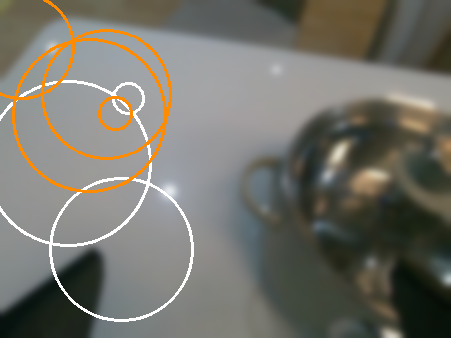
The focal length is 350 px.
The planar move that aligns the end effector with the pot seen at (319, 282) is seventy-six millimetres to the right and one hundred thirty-three millimetres down.
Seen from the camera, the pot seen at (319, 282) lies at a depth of two hundred seventy-eight millimetres.
